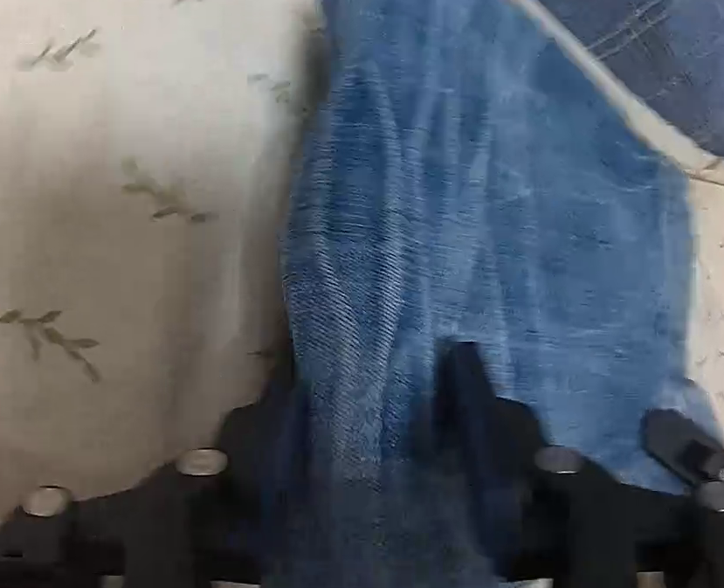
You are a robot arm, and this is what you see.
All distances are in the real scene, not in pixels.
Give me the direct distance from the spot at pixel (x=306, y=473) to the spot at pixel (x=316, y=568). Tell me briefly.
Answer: Approximately 0.8 inches.
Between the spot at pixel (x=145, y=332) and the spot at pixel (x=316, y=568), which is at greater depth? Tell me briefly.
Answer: Looks like the spot at pixel (x=145, y=332).
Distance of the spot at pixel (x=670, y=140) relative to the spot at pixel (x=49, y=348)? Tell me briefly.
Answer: 18.7 inches
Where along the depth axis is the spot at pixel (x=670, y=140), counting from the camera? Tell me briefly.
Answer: Looks like 16.0 inches.
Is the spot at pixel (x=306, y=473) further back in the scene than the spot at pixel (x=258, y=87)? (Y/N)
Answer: N
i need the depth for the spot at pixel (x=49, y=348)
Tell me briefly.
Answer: Somewhere near 4.7 inches.
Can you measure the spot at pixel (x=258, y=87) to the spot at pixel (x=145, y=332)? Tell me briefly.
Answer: approx 3.6 inches
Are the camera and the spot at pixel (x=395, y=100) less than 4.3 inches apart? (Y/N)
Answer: N
